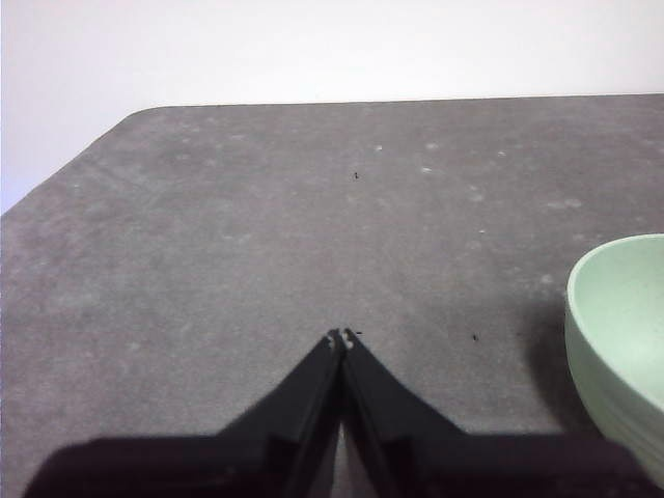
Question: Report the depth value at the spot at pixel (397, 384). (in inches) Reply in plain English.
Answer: In this image, the depth of the spot at pixel (397, 384) is roughly 3.9 in.

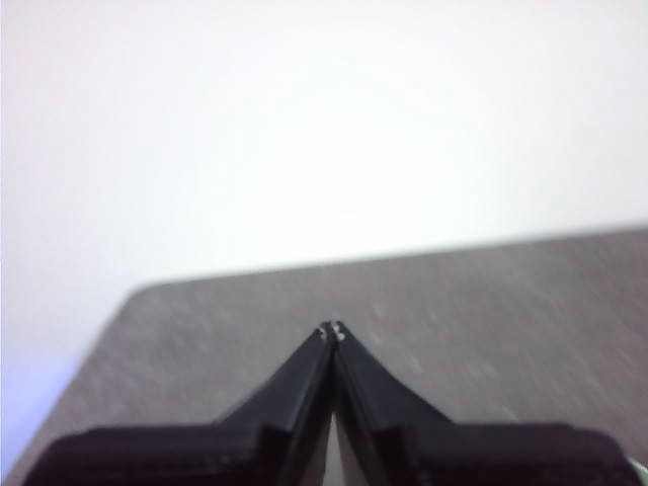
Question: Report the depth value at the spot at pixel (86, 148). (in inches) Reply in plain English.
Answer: In this image, the depth of the spot at pixel (86, 148) is roughly 28.5 in.

